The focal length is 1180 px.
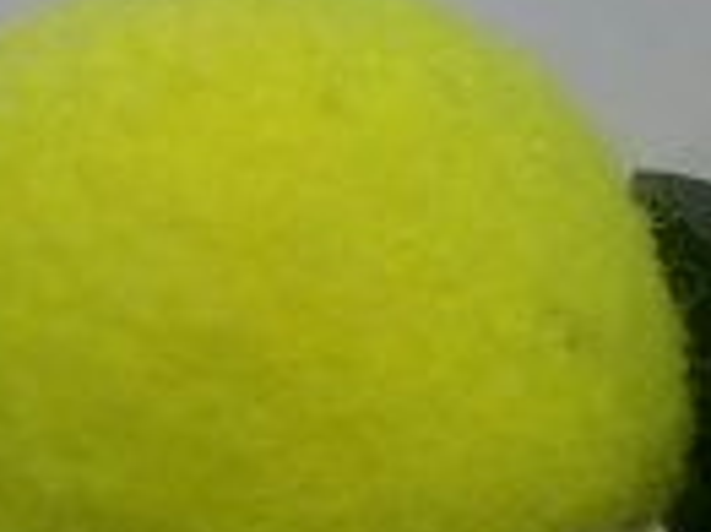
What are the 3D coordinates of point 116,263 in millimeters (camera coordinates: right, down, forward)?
(-16, 0, 78)

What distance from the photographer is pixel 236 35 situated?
0.287ft

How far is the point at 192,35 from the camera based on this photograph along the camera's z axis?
0.286ft

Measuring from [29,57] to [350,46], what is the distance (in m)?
0.024

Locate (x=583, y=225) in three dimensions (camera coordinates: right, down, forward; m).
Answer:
(0.016, -0.003, 0.091)

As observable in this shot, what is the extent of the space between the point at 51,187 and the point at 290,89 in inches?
0.71

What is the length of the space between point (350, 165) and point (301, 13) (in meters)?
0.015

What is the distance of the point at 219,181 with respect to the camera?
80 mm

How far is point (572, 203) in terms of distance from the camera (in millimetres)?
91

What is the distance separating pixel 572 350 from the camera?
0.085m

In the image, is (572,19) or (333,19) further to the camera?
(572,19)

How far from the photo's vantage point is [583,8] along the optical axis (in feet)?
0.806

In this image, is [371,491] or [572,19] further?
[572,19]

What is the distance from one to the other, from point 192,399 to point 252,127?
20 millimetres

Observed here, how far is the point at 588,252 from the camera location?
9.0 cm

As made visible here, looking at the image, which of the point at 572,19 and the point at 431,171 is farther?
the point at 572,19

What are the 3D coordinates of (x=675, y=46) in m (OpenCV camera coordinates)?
(0.060, -0.042, 0.245)

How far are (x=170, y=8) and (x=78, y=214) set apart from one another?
19mm

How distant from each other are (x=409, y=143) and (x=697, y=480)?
4.2 centimetres

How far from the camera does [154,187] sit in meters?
0.080

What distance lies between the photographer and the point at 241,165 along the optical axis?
8.1 centimetres
